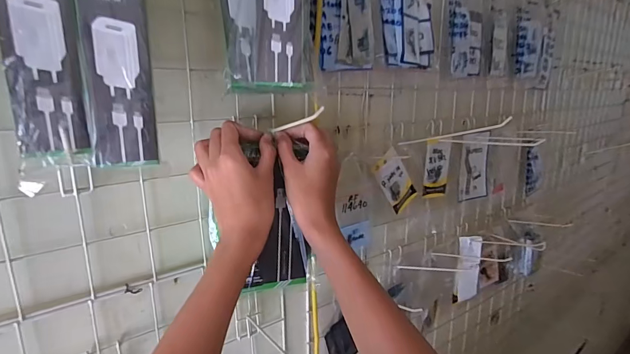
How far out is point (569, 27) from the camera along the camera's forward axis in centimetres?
88.9

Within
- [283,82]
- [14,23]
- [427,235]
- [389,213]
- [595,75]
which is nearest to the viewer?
[14,23]

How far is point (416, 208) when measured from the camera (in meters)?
0.652

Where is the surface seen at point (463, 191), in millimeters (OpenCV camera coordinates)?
(296, 29, 713)

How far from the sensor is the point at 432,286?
28.67 inches

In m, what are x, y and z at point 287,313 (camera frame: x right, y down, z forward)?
(-0.042, 0.207, 0.545)

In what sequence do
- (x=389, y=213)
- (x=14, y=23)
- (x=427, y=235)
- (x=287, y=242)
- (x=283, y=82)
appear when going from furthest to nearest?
(x=427, y=235) > (x=389, y=213) > (x=287, y=242) > (x=283, y=82) > (x=14, y=23)

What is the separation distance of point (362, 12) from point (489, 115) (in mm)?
424

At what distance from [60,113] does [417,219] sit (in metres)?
0.566

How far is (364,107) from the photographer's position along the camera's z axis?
0.561 meters

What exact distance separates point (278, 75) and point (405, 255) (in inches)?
18.47

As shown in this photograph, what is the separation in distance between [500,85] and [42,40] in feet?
2.501

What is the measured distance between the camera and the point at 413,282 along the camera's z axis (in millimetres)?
685

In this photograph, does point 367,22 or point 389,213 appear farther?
point 389,213

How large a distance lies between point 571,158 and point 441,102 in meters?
0.708

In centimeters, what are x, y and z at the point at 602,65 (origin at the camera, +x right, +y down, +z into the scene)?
(88.0, -34.2, 109.4)

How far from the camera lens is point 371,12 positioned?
48.2 cm

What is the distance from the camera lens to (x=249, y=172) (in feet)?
1.092

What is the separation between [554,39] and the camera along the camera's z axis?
823 millimetres

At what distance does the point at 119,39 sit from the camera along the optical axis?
26.1 cm

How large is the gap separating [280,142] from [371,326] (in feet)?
0.643

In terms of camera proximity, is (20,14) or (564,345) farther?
(564,345)

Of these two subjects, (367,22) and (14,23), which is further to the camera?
(367,22)
